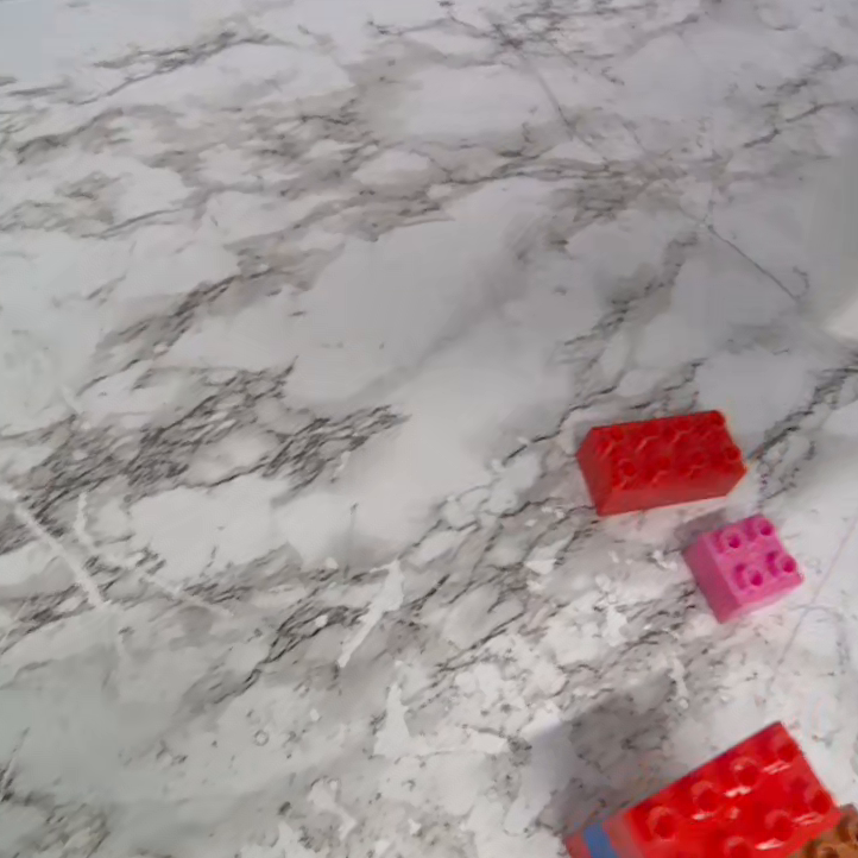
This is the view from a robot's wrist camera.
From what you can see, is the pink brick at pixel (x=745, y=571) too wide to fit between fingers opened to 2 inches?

No

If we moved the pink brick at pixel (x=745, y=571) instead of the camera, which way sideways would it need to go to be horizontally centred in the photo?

Left

